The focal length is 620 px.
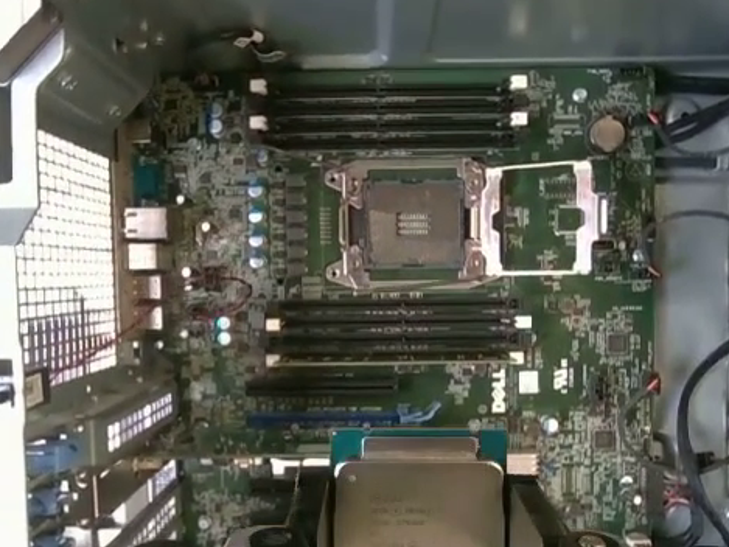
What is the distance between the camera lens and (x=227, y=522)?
0.366 m

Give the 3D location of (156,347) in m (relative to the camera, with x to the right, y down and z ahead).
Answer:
(-0.121, 0.043, 0.356)

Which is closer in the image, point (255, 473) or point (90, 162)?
point (90, 162)

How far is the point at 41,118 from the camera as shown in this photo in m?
0.252

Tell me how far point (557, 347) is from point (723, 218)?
13.2cm

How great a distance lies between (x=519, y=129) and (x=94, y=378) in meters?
0.263

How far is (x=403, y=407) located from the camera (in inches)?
14.31

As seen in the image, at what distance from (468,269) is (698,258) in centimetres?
14.6

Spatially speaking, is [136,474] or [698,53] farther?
[698,53]

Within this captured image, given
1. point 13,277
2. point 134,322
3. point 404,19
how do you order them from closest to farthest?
point 13,277 < point 404,19 < point 134,322

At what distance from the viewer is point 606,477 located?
36.1cm

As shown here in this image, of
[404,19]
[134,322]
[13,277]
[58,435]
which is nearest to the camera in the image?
[13,277]

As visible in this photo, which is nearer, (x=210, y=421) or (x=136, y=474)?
(x=136, y=474)

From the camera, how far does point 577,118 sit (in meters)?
0.362

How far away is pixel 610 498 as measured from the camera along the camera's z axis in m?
0.361

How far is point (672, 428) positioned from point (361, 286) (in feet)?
0.690

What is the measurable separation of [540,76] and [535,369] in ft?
0.563

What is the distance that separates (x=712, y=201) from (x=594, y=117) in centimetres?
9.3

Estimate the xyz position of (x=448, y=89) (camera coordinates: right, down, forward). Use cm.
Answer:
(4.9, -10.6, 36.2)

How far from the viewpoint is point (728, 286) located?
37.4cm

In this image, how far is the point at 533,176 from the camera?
36.3 cm

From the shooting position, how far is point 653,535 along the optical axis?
1.195 feet

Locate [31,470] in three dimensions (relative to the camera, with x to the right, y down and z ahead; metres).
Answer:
(-0.134, 0.079, 0.243)
